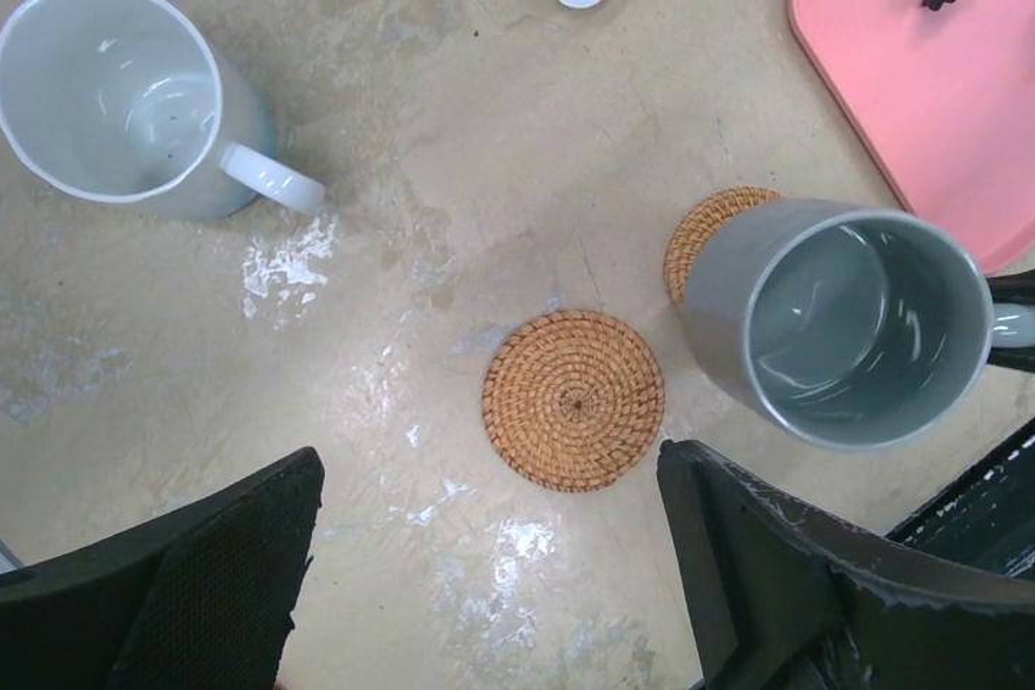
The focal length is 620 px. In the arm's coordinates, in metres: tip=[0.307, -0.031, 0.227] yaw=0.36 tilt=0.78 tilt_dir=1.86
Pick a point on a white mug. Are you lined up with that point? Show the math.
White mug: at (132, 118)
Where the gripper would land if lowered vertically: (490, 374)
Gap right in the picture ≈ -0.190 m
Gap up in the picture ≈ 0.137 m
Picture right, in the arm's axes = (cos(yaw), sin(yaw)) = (cos(0.36), sin(0.36)) = (0.936, 0.352)
Picture up, in the arm's axes = (-sin(yaw), cos(yaw)) = (-0.352, 0.936)
Move = gap right × picture right + gap up × picture up = -0.190 × (0.936, 0.352) + 0.137 × (-0.352, 0.936) = (-0.226, 0.061) m
Target = tip + move = (0.307, -0.031) + (-0.226, 0.061) = (0.081, 0.030) m
Length of the move = √((-0.226)² + 0.061²) = 0.234 m
Lined up (within 0.02 m)? 0.234 ≥ 0.02, so no
